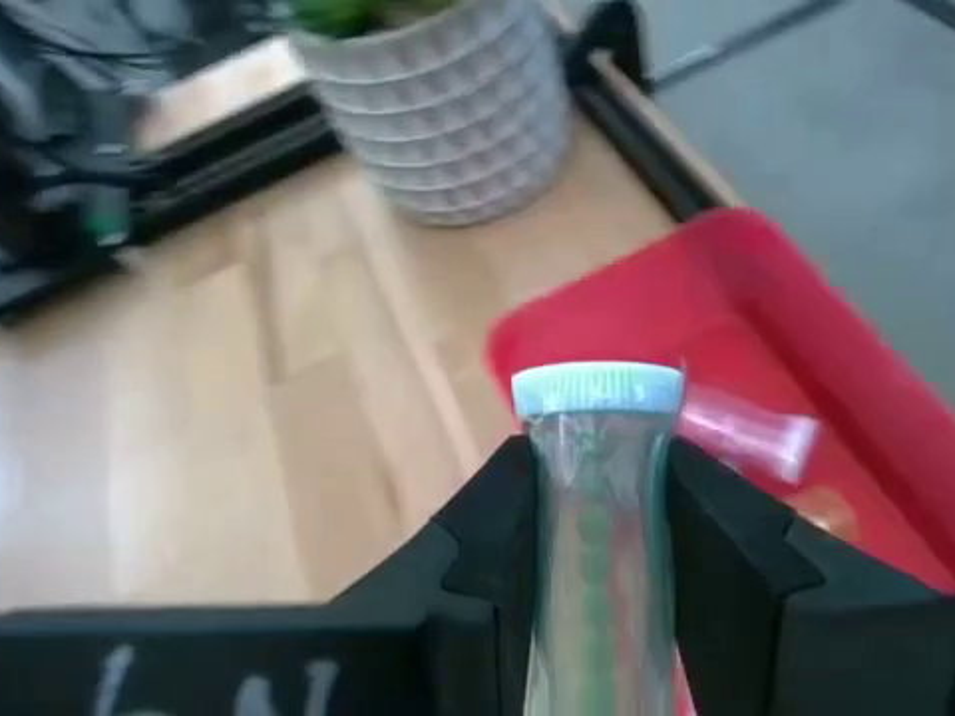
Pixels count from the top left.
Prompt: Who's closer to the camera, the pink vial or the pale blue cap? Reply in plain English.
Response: Comparing the pink vial and the pale blue cap, the smaller distance from the camera belongs to the pale blue cap.

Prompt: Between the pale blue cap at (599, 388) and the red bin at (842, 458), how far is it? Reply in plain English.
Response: Between the red bin and the pale blue cap, the distance is 19.8 cm.

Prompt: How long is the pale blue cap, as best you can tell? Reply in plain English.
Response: The object referred to as the pale blue cap is roughly 2.6 cm long.

